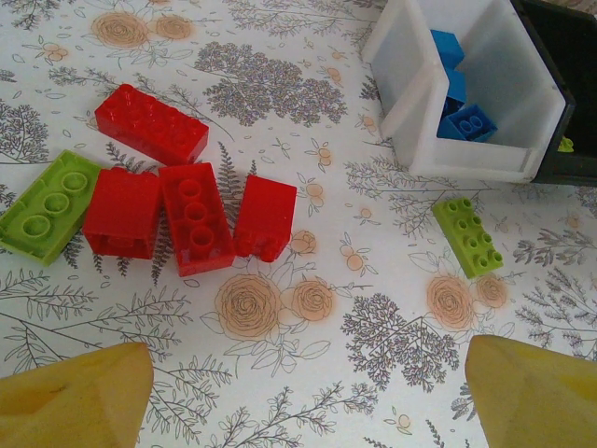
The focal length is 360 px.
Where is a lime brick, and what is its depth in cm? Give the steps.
Location: (42, 207)
Opposite edges: (17, 252), (88, 160)
Span in pixels = √((88 − 17)² + (252 − 160)²) = 116 px
Real span ≈ 6.4 cm
Depth = focal length × real span ÷ span in pixels = 360 × 6.4 ÷ 116 = 19.9 cm
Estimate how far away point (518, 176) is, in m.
0.30
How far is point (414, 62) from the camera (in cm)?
27.5
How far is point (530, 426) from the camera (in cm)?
6.9
